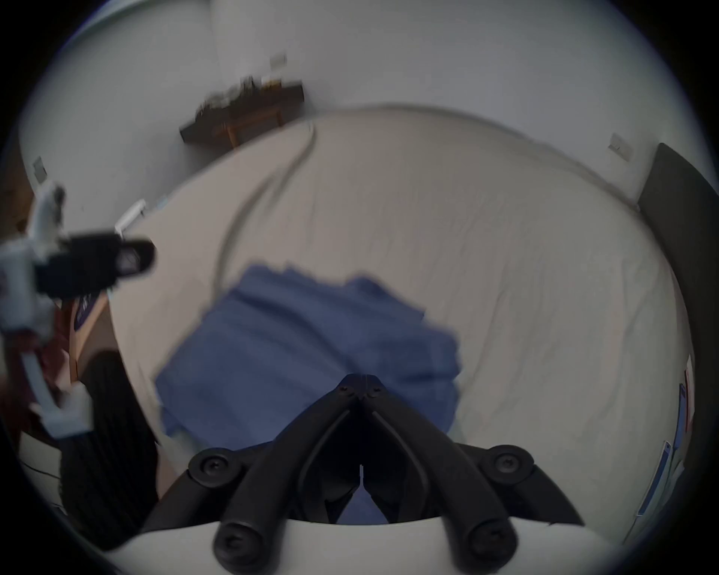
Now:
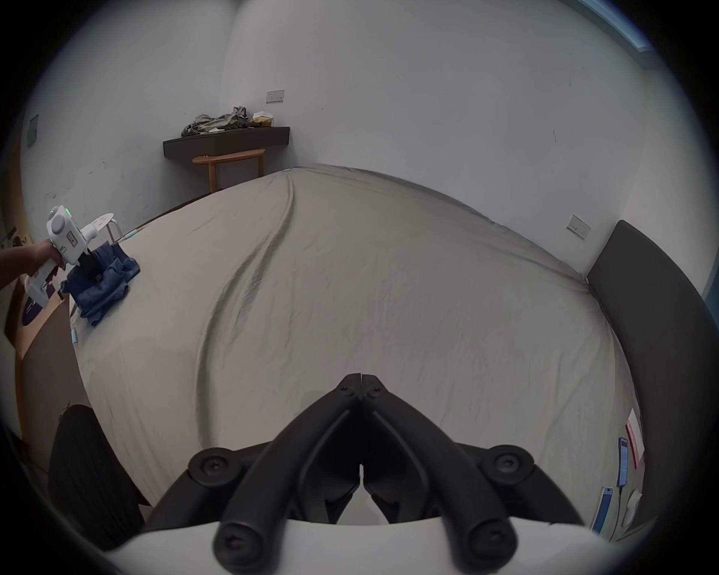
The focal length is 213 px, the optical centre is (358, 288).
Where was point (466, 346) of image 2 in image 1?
[516, 229]
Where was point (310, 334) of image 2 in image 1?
[333, 221]
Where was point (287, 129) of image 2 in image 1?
[298, 86]
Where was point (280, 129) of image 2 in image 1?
[291, 88]
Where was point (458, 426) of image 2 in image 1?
[519, 314]
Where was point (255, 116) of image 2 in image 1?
[263, 81]
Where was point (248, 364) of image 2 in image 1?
[266, 257]
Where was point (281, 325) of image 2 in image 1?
[302, 219]
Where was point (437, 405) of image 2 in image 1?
[489, 286]
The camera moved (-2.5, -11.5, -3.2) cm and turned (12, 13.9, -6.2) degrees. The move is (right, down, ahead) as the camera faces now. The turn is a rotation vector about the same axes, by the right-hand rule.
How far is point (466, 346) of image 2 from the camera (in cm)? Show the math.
In image 1: (516, 229)
Lens distortion: too large to triangulate
Estimated depth ≈ 35.9 cm
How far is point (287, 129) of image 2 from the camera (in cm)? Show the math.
In image 1: (298, 86)
Lens distortion: too large to triangulate
Estimated depth ≈ 119.3 cm
